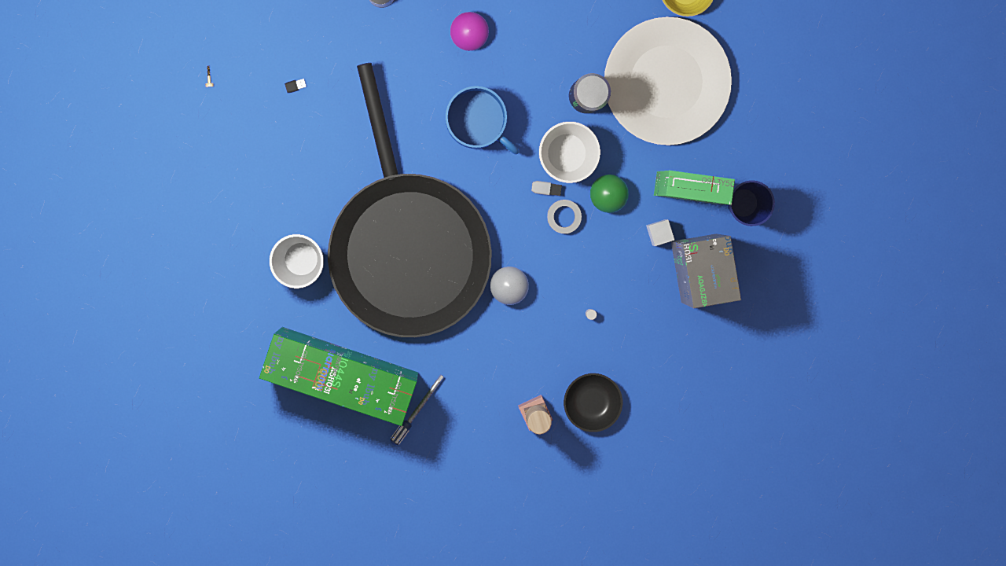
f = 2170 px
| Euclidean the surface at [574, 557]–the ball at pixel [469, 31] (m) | 0.80 |
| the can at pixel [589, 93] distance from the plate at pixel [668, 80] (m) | 0.18 |
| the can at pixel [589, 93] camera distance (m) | 3.09 |
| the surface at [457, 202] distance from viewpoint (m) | 3.20 |
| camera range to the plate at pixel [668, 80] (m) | 3.22 |
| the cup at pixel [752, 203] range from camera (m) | 3.23 |
